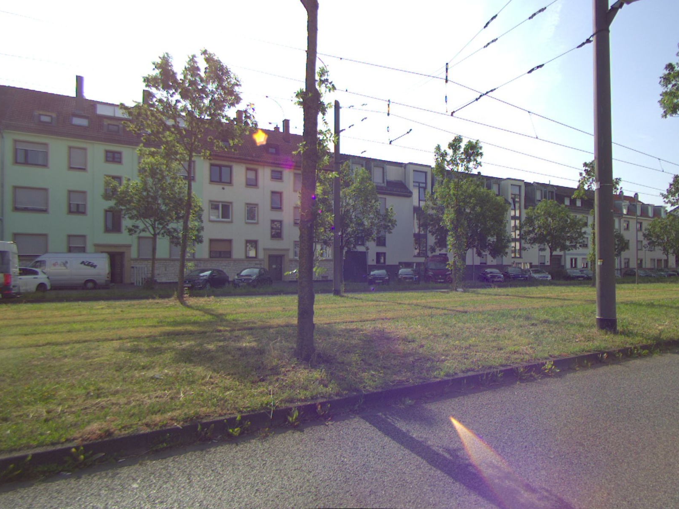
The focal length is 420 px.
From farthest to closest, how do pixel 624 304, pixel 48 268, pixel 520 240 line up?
pixel 520 240
pixel 48 268
pixel 624 304

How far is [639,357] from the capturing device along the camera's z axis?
6.24 m

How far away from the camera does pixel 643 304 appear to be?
1266cm

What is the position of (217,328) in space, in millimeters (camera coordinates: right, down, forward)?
(-2341, 1383, 8132)

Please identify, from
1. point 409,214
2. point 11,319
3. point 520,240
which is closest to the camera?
point 11,319

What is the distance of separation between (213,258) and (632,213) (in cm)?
6891

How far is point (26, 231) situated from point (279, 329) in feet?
101

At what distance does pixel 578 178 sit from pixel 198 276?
25381 millimetres

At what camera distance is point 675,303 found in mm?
12598

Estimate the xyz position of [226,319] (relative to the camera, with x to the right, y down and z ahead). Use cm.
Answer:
(-250, 138, 938)

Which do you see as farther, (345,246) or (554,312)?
(345,246)

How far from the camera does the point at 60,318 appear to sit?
31.8 feet

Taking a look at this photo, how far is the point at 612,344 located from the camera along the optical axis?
657 cm

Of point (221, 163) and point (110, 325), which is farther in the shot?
point (221, 163)

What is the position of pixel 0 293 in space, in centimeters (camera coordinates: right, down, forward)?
(-1324, 147, 1679)

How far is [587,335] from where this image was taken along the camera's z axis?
718 centimetres

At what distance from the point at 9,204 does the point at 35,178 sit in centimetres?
236

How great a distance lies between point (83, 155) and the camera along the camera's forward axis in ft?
104

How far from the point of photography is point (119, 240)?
32.6m

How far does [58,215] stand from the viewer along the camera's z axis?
101 feet

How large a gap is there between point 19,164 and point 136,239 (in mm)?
8724

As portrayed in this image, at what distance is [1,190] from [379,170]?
3190 centimetres

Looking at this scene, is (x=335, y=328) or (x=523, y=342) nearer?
(x=523, y=342)
